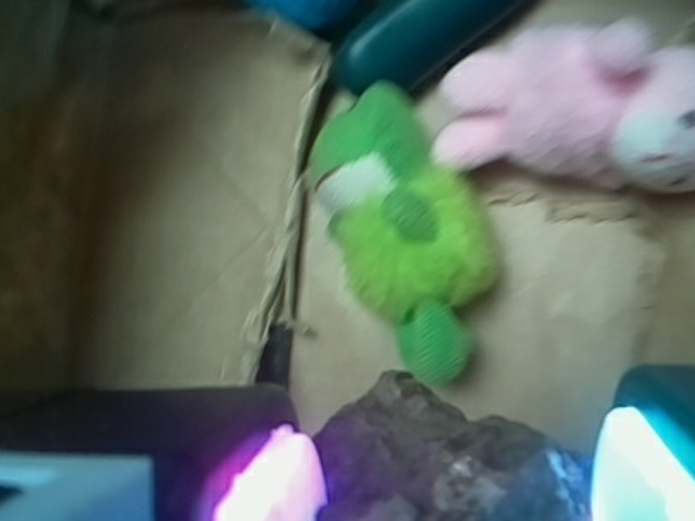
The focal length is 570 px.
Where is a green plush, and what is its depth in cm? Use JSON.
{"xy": [409, 221], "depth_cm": 14.1}
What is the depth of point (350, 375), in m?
0.175
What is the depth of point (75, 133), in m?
0.197
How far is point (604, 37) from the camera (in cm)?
13.5
